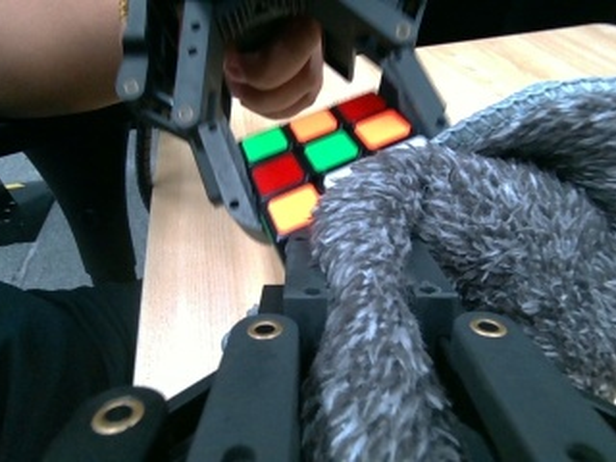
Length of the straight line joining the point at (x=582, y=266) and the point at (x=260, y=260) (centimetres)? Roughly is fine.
21 cm

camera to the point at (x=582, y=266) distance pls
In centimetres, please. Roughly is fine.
9 cm

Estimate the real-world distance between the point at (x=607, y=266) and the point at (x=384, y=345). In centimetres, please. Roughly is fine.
6 cm

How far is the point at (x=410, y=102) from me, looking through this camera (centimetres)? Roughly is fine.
13 cm

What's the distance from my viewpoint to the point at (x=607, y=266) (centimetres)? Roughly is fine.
9 cm

